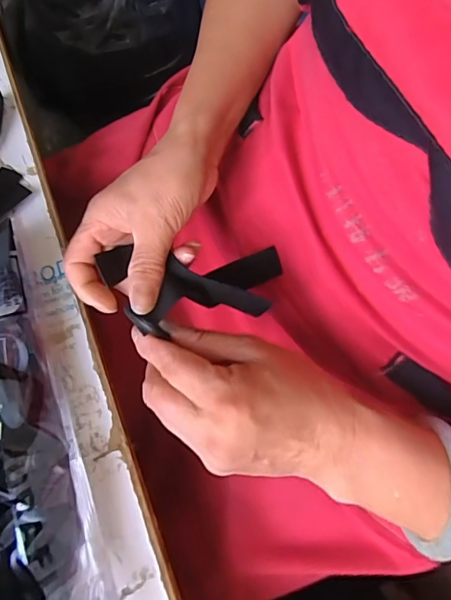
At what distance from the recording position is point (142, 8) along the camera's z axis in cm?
72.6

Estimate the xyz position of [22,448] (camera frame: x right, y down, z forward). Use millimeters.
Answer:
(-131, 86, 298)

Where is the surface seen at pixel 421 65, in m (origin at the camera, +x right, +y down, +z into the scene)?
(0.089, -0.107, 0.186)

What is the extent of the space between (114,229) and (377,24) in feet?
0.651

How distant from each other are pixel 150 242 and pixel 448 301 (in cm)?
18.5

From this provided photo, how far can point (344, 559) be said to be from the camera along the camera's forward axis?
40.6cm

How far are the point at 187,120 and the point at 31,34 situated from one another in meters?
0.698

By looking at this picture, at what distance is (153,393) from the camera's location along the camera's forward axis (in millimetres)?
276

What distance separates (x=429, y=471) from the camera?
29.1cm

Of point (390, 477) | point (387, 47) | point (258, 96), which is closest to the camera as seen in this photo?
point (387, 47)

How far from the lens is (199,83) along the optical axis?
289 mm

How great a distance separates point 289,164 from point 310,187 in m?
0.023

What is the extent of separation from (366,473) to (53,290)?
0.242m

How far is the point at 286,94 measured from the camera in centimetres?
30.3

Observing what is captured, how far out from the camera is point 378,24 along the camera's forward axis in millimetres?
191

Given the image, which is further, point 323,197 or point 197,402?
point 323,197

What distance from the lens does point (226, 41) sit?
0.985 ft

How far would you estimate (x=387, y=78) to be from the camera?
20.0 cm

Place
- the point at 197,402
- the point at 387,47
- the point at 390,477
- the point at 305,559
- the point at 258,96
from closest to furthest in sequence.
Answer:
the point at 387,47
the point at 197,402
the point at 390,477
the point at 258,96
the point at 305,559

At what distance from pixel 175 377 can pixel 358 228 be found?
0.148m

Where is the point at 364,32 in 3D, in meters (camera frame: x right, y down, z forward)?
(0.071, -0.135, 0.198)

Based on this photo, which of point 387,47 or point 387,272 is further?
point 387,272

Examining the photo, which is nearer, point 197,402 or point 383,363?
point 197,402
